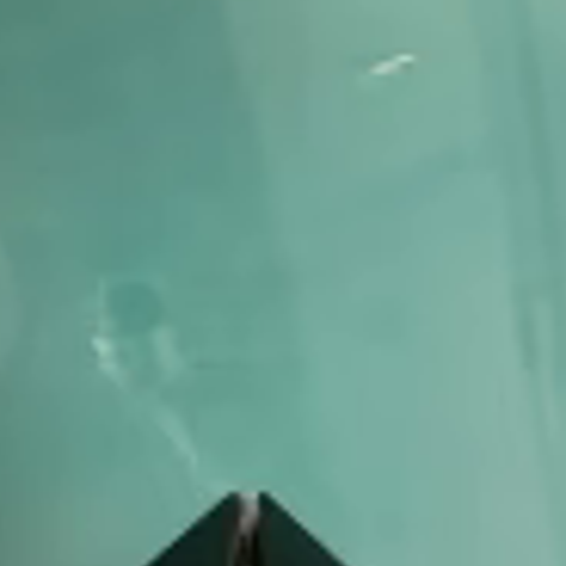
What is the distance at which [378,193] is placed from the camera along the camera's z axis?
13.82 inches

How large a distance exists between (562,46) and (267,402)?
112 millimetres

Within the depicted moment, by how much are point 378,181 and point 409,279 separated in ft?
0.10

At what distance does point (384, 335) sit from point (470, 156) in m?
0.05

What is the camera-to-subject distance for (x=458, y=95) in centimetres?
35.0

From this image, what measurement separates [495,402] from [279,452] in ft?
0.20

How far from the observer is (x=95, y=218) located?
1.058 feet

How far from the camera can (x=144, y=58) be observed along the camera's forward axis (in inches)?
12.33

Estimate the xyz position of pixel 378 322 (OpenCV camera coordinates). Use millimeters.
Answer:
(23, 10, 366)

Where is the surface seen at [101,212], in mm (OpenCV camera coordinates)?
(-40, -15, 323)

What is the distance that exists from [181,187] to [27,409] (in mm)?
61

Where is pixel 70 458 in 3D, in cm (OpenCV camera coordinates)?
(-5.0, 4.1, 34.4)

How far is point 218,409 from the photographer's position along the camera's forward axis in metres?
0.35

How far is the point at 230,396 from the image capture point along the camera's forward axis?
355 millimetres

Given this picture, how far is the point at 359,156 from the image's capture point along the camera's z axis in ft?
1.13

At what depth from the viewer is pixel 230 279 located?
0.34 m

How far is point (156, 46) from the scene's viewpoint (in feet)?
1.03

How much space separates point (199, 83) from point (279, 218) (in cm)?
4.0
